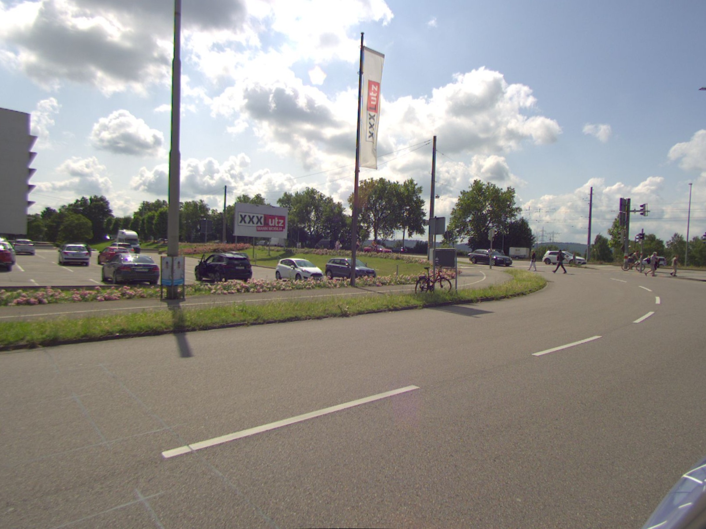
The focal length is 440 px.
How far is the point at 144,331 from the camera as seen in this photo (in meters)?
8.51

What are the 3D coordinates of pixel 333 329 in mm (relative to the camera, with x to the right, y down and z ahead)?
(-422, 1345, 9341)

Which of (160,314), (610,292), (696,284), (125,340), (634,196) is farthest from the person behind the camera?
(634,196)

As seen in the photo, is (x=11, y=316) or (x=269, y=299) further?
(x=269, y=299)

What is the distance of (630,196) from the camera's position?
131 feet

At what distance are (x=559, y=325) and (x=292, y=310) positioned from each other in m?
6.44

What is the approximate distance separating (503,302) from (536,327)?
554 cm

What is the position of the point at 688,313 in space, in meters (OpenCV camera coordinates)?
(9.66, 1.35, 12.81)

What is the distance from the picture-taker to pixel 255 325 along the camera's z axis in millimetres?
9681

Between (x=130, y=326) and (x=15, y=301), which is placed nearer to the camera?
(x=130, y=326)

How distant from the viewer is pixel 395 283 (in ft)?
67.9

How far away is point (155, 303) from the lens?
12100mm

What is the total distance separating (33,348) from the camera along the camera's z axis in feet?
23.8

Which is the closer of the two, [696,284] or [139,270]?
[139,270]

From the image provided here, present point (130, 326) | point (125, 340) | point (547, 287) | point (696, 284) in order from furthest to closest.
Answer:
1. point (696, 284)
2. point (547, 287)
3. point (130, 326)
4. point (125, 340)

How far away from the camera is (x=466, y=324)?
34.2ft

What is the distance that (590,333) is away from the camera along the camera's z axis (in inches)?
369

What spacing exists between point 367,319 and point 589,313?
6.72 m

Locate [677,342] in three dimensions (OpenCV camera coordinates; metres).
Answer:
(6.11, 1.41, 8.38)

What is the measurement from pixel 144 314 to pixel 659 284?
984 inches

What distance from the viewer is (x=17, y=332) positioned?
7.45 m

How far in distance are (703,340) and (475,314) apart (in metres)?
4.87

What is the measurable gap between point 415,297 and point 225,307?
6612 millimetres
